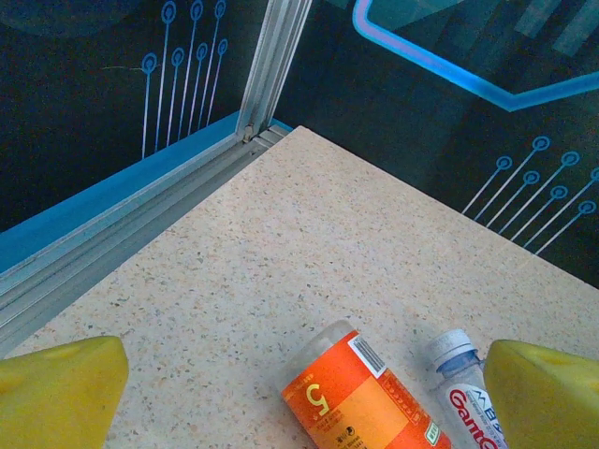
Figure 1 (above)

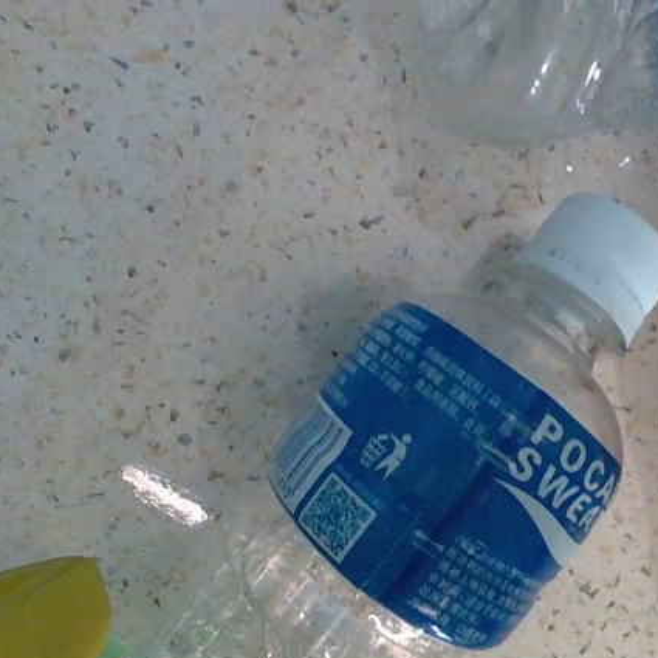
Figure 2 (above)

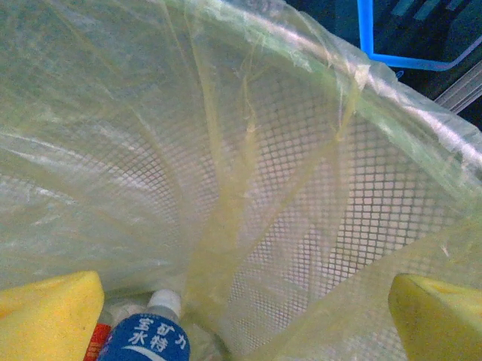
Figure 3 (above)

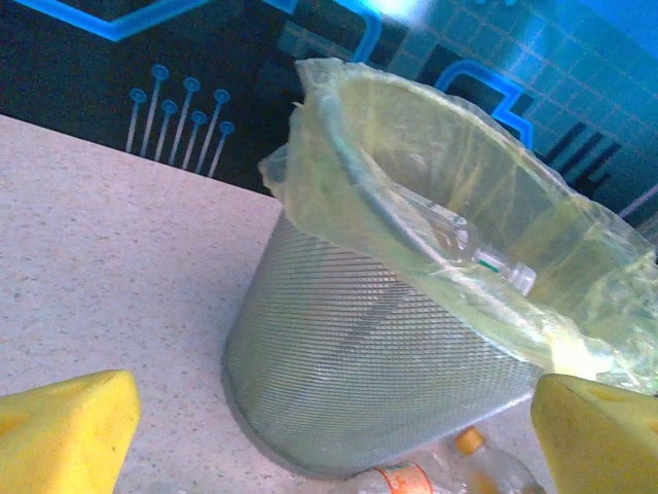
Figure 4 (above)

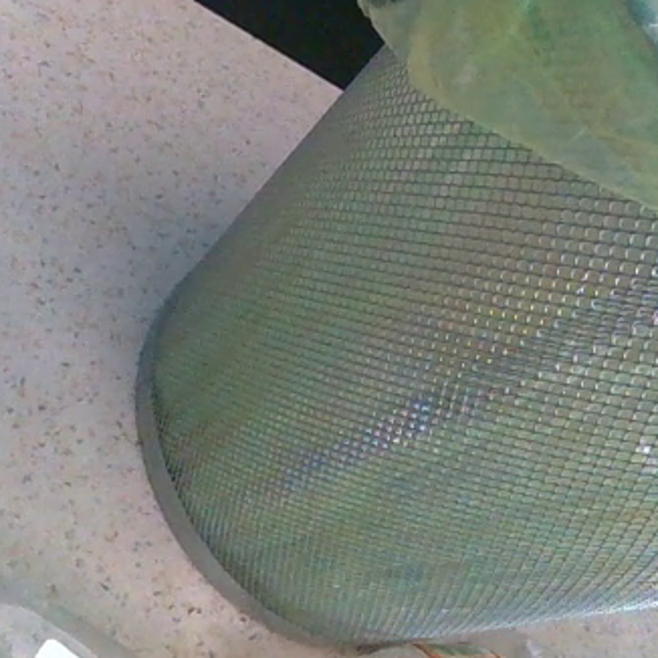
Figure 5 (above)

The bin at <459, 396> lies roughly 13.1 centimeters from the fingertips.
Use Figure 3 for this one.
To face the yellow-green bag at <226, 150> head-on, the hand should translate 0.9 centimeters left and 2.5 centimeters up.
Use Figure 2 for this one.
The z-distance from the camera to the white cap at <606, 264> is 12.4 centimeters.
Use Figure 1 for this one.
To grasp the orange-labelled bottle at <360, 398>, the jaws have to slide right.
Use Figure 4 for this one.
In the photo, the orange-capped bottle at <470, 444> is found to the right of the gripper.
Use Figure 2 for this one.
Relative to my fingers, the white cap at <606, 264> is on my right.
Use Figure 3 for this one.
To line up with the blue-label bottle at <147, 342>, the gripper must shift left.
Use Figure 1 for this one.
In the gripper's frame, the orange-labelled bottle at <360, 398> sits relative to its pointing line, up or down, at 8.6 centimeters down.
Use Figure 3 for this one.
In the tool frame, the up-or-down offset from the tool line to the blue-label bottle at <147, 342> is 12.2 centimeters down.
